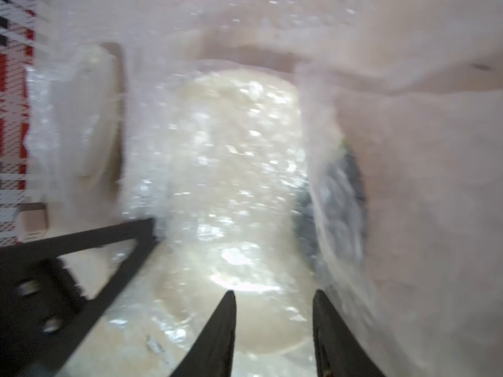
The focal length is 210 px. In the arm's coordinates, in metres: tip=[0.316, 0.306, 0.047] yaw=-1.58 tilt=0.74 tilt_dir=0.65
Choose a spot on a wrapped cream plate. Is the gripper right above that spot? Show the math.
Wrapped cream plate: pixel (228, 147)
Going straight down, the gripper lands at: (295, 286)
Offset right in the image ≈ -0.028 m
Offset up in the image ≈ 0.073 m
Image right, in the arm's axes = (cos(yaw), sin(yaw)) = (cos(-1.58), sin(-1.58)) = (-0.009, -1.000)
Image up, in the arm's axes = (-sin(yaw), cos(yaw)) = (1.000, -0.009)
Move = offset right × image right + offset up × image up = -0.028 × (-0.009, -1.000) + 0.073 × (1.000, -0.009) = (0.073, 0.027) m
Goal = tip + move = (0.316, 0.306) + (0.073, 0.027) = (0.389, 0.333) m
Length of the move = √(0.073² + 0.027²) = 0.078 m
Lined up (within 0.02 m)? 0.078 ≥ 0.02, so no
